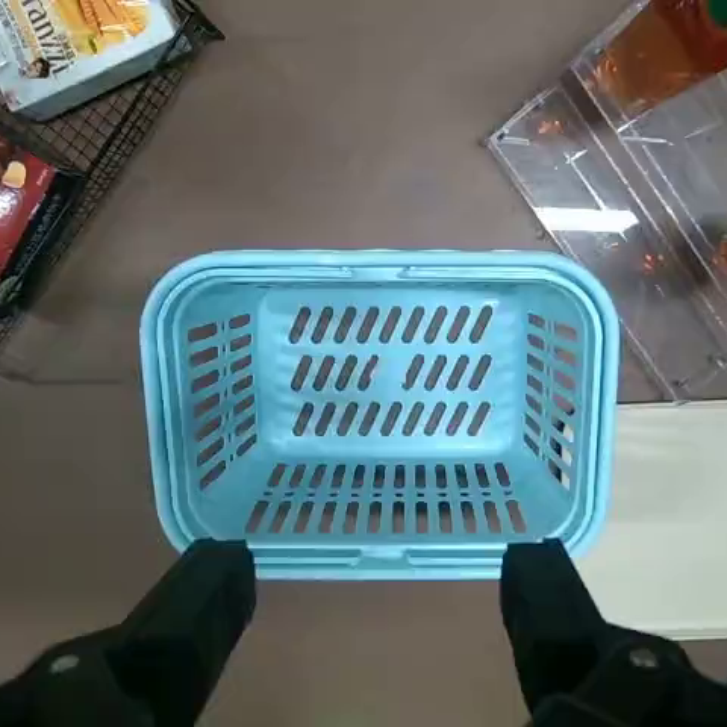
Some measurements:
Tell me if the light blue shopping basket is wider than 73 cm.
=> No.
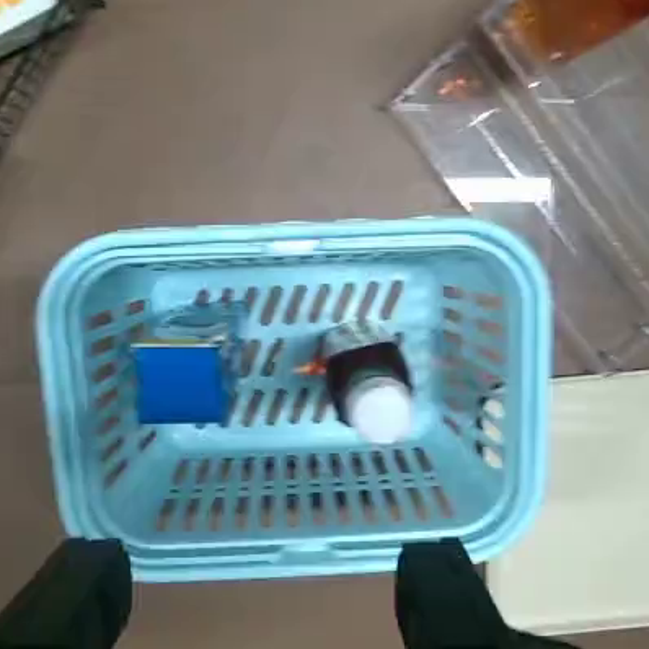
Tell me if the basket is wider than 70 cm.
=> No.
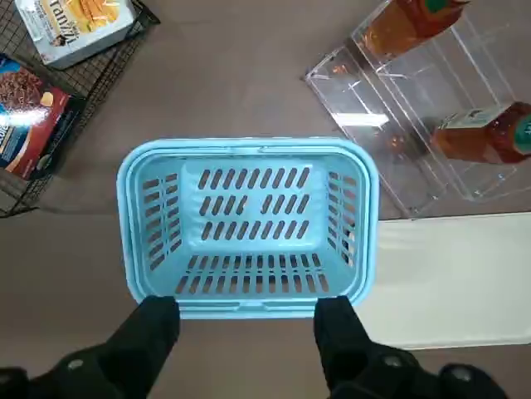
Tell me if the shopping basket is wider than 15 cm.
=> Yes.
